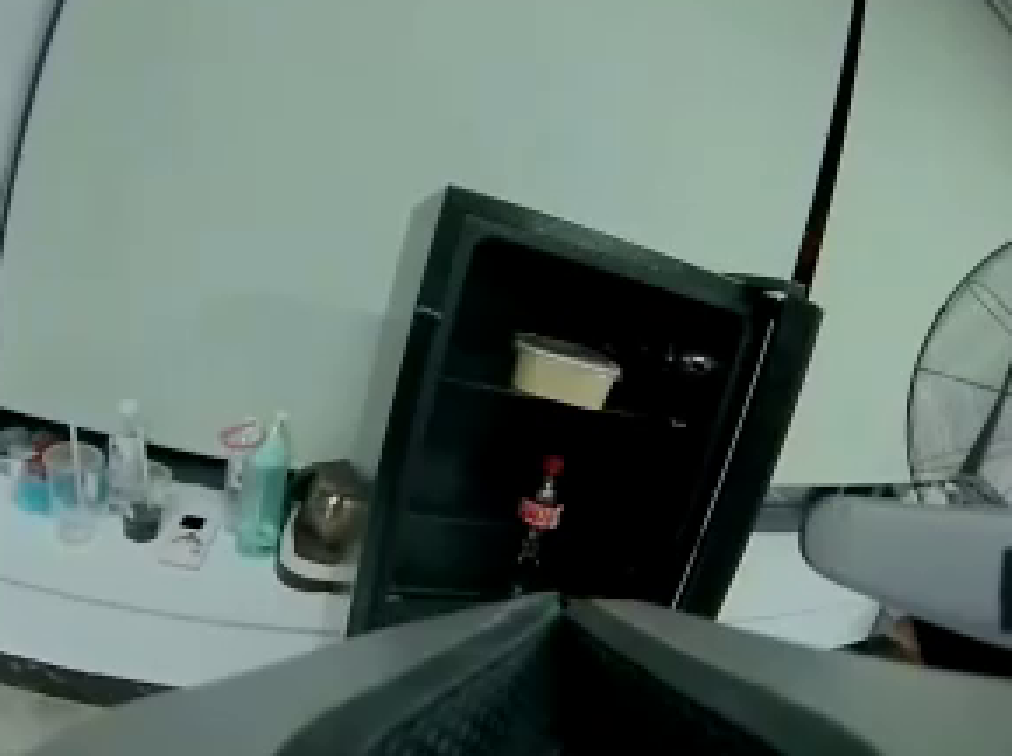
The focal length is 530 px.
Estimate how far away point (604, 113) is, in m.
1.06
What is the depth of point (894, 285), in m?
1.49
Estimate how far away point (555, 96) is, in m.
1.01
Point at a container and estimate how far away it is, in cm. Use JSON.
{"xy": [555, 372], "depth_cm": 54.0}
